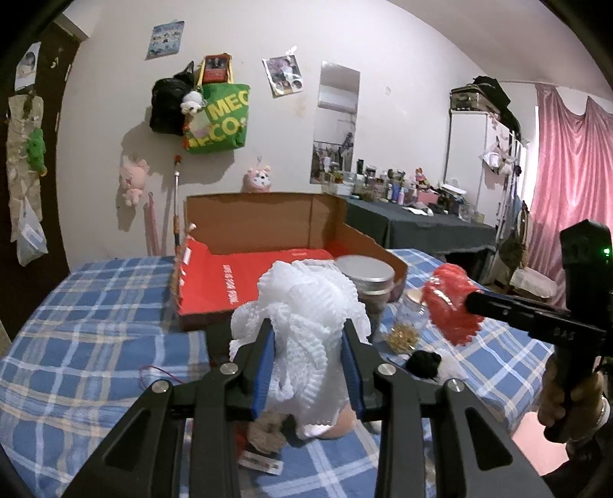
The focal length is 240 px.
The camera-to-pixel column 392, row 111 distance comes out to 55.1 in.
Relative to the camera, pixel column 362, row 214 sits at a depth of 43.3 in.
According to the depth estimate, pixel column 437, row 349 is 10.7 in from the camera.
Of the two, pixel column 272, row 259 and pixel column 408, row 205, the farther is pixel column 408, row 205.
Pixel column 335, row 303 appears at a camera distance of 4.6 in.
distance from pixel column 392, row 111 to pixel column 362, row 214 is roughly 40.6 in
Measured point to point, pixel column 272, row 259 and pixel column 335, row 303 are 15.7 in apart.
